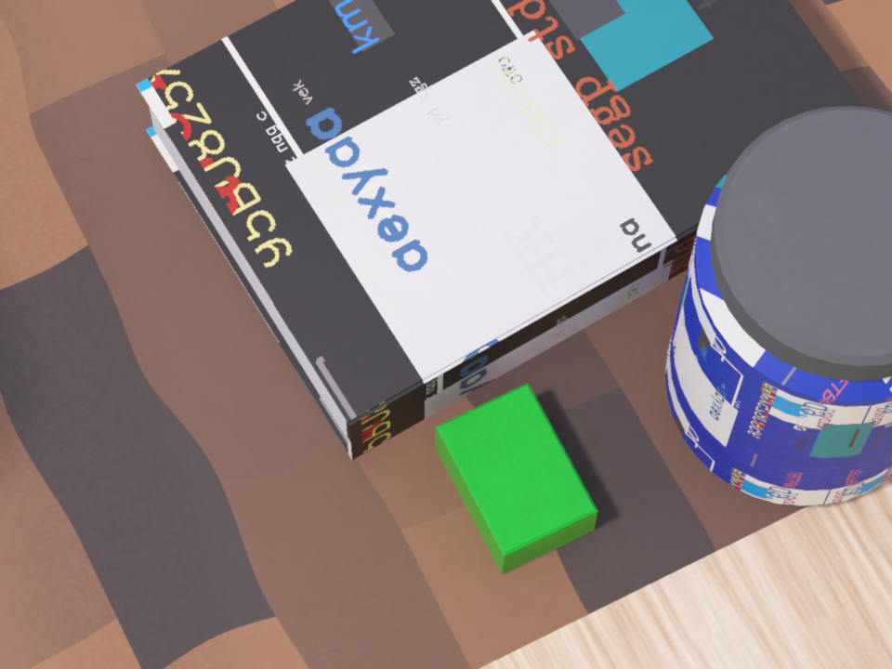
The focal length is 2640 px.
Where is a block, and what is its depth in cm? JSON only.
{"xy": [515, 478], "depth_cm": 75.4}
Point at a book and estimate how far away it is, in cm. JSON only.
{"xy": [467, 173], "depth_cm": 77.5}
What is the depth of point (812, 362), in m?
0.670
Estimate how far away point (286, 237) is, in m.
0.767
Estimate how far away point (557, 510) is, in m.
0.750
